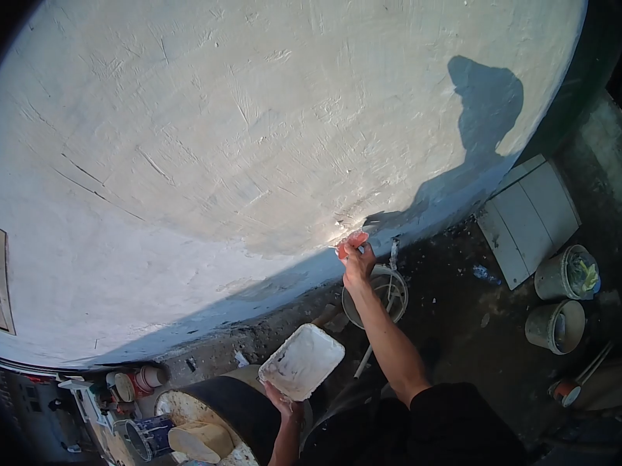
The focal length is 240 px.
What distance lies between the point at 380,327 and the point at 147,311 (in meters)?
0.70

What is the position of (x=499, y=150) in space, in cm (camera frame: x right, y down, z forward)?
(60.9, -27.4, 56.0)

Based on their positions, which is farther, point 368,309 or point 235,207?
point 368,309

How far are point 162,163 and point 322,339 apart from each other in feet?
1.52

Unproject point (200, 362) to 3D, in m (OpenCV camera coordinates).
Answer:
(-0.972, 1.110, 1.679)

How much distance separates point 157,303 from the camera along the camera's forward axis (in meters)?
0.58

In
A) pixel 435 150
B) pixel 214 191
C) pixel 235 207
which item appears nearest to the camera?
pixel 214 191

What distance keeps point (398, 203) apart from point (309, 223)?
0.861 ft

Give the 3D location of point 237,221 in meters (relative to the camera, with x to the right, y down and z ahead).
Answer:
(-0.128, -0.020, 0.402)

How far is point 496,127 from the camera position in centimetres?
43.1

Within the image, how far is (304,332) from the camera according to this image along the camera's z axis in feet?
1.67

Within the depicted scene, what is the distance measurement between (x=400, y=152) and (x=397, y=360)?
39.1 centimetres

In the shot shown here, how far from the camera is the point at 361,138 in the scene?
0.33m

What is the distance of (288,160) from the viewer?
317 millimetres

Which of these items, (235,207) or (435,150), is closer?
(235,207)

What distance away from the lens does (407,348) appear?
1.284ft

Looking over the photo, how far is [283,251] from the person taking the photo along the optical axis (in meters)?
0.62

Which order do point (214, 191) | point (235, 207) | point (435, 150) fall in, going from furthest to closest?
point (435, 150), point (235, 207), point (214, 191)

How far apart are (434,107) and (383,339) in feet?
1.43

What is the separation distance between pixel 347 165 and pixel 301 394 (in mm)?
488

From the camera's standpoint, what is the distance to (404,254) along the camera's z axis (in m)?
1.42

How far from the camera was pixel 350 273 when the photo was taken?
1.688ft
